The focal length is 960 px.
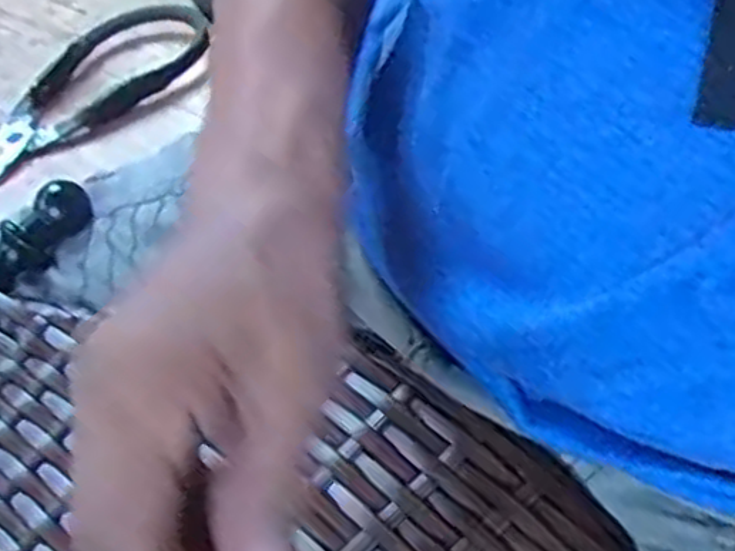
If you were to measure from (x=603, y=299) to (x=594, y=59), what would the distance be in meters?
0.058

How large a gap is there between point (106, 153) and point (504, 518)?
0.459m

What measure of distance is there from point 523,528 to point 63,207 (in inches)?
9.71

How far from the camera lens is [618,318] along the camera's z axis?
0.237 m

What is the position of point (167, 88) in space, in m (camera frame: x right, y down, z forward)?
(-0.145, -0.135, 0.698)

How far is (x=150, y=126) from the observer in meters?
0.686

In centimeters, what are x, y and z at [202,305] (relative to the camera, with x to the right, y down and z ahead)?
(-4.1, 0.7, 23.6)

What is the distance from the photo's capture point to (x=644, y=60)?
22.4 centimetres

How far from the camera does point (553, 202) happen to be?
0.243 m

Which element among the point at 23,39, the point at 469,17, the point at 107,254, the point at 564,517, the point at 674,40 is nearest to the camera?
the point at 674,40

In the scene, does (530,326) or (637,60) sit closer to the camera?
(637,60)

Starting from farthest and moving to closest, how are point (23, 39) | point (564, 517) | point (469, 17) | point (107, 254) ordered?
point (23, 39), point (107, 254), point (564, 517), point (469, 17)

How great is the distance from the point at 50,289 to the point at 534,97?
25.7cm

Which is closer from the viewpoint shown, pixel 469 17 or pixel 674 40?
pixel 674 40

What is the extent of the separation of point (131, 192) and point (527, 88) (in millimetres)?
235

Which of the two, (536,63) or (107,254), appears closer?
(536,63)

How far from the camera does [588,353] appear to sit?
24.6cm

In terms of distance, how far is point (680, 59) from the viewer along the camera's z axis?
220mm

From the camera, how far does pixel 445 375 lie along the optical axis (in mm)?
315

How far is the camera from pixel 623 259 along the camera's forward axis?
23.3cm

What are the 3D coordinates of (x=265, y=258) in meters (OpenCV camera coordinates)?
(-0.025, -0.004, 0.236)

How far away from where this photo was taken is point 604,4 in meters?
0.226
